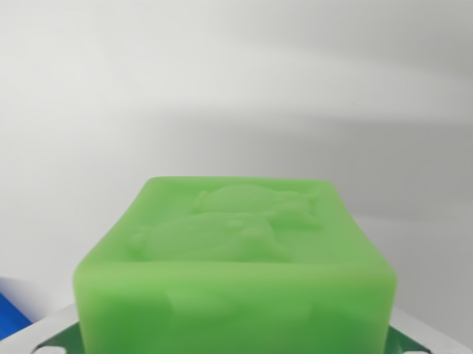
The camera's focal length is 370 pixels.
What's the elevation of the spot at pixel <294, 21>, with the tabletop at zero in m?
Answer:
0.000
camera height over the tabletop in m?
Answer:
0.217
